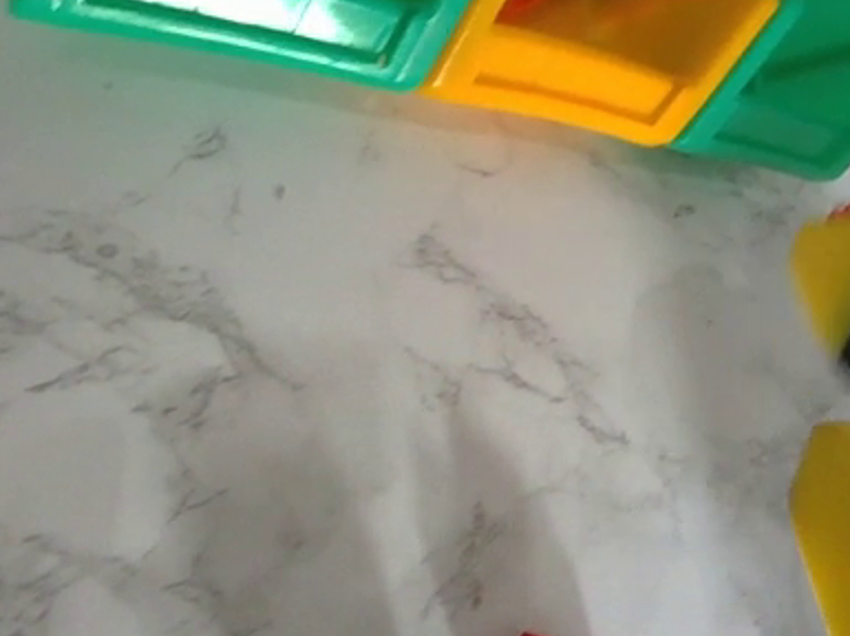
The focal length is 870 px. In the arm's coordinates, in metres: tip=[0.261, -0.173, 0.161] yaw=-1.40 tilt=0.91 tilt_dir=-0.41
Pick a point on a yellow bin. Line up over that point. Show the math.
Yellow bin: pixel (597, 87)
Going straight down, the gripper lands at: (16, 405)
Offset right in the picture ≈ 0.175 m
Offset up in the picture ≈ 0.107 m
Picture right, in the arm's axes = (cos(yaw), sin(yaw)) = (cos(-1.40), sin(-1.40)) = (0.170, -0.985)
Picture up, in the arm's axes = (-sin(yaw), cos(yaw)) = (0.985, 0.170)
Move = offset right * picture right + offset up * picture up = 0.175 * (0.170, -0.985) + 0.107 * (0.985, 0.170) = (0.135, -0.154) m
Goal = tip + move = (0.261, -0.173) + (0.135, -0.154) = (0.396, -0.327) m
Distance to move = sqrt(0.135^2 + (-0.154)^2) = 0.205 m
Lined up before moving (within 0.02 m)? 0.205 >= 0.02, so no
